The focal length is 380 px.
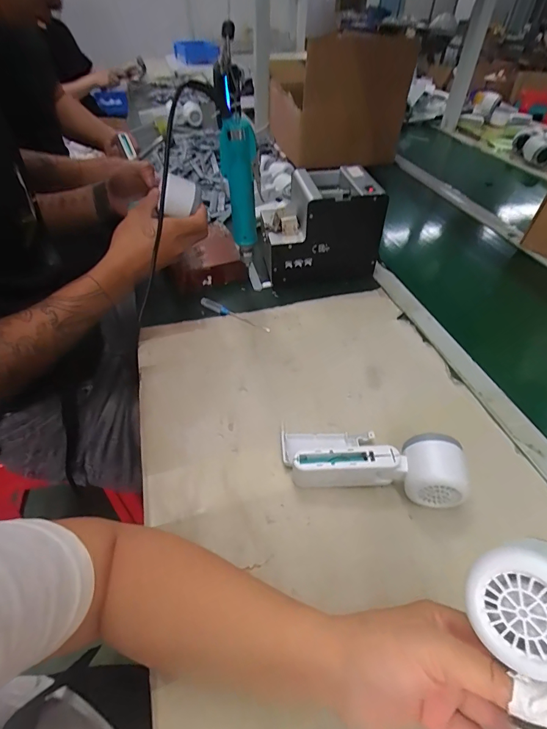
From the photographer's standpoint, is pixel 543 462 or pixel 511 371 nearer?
pixel 543 462

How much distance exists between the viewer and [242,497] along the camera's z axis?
38.1 centimetres

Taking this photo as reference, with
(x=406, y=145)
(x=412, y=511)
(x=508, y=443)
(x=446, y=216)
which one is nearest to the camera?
(x=412, y=511)

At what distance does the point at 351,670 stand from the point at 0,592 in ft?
0.633

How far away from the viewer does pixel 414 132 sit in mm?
1393

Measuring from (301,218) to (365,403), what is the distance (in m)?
0.329

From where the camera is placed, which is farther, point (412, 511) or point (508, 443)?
point (508, 443)

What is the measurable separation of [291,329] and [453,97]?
47.98 inches

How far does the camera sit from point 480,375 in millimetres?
496

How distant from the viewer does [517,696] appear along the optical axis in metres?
0.183

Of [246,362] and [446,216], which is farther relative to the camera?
[446,216]

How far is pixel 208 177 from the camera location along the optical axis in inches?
37.22

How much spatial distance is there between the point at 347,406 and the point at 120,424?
37.6cm

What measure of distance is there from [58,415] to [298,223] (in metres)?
0.493

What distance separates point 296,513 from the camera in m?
0.370

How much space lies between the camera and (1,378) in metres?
0.404

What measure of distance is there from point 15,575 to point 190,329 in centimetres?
38.4

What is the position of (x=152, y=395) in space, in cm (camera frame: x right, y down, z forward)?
(-15.2, 3.9, 47.4)

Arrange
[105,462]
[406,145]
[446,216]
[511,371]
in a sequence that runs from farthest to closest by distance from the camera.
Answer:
[446,216], [406,145], [511,371], [105,462]

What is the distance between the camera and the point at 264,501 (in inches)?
14.85

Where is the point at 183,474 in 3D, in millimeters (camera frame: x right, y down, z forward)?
(-95, 116, 399)

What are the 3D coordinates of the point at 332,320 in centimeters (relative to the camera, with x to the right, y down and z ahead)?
(9.1, -6.8, 58.2)

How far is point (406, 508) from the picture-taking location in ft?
1.241
